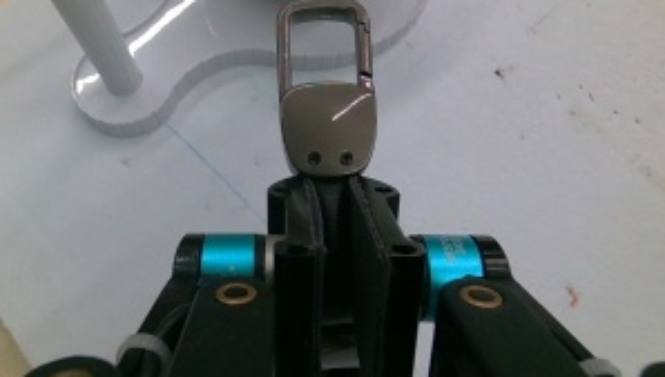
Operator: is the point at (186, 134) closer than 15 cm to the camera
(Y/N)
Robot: N.
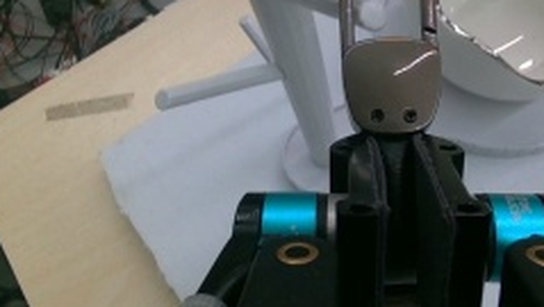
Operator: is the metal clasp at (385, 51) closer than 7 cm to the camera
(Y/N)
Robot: N.
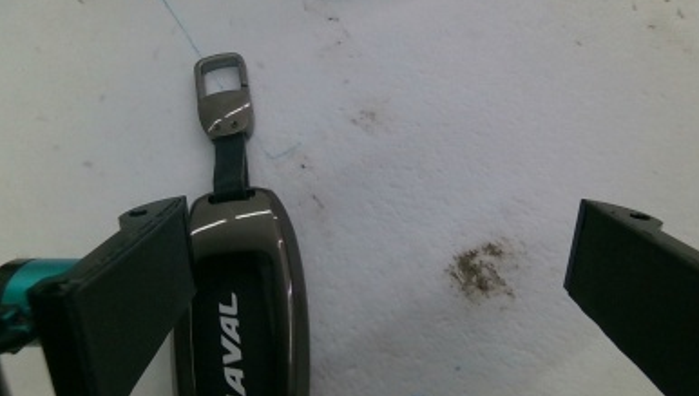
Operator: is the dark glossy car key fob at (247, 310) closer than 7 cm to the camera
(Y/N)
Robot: N.
